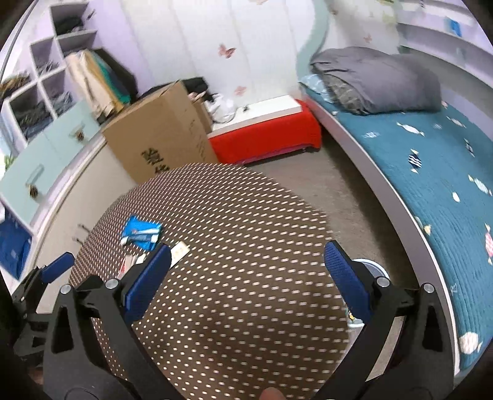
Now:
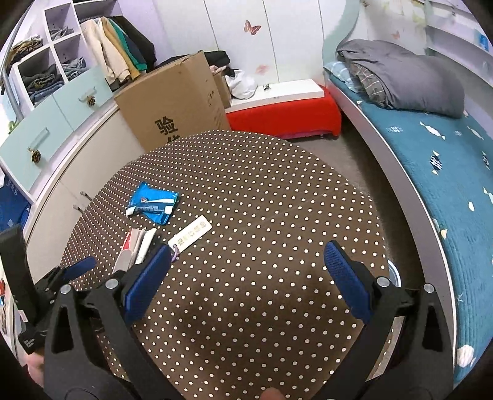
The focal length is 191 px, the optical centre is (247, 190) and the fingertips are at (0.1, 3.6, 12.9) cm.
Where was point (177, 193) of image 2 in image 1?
[161, 224]
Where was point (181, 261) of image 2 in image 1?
[167, 279]
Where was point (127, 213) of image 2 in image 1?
[121, 242]
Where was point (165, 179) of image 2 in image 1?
[151, 211]
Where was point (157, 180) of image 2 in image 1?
[145, 212]
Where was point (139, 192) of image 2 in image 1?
[130, 224]
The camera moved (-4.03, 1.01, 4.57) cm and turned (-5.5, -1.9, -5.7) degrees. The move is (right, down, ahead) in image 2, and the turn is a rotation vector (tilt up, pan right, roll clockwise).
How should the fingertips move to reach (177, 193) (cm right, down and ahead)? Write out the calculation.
In image 1: (161, 224)
Lens distortion: too large to triangulate
Estimated depth ~ 25.8 cm
Right of the camera ~ -9.9 cm
Down from the camera ~ 0.5 cm
Offset = (right, down, depth) - fingertips = (-9.9, 0.5, 25.8) - (0.1, 3.6, 12.9) = (-10.0, -3.1, 12.9) cm
Would the fingertips close on that exact spot? no
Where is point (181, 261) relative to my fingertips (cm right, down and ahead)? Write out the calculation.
In image 1: (167, 279)
Lens distortion: too large to triangulate
Estimated depth ~ 20.1 cm
Right of the camera ~ -7.6 cm
Down from the camera ~ 8.2 cm
Offset = (right, down, depth) - fingertips = (-7.6, 8.2, 20.1) - (0.1, 3.6, 12.9) = (-7.7, 4.6, 7.2) cm
Would the fingertips close on that exact spot? no
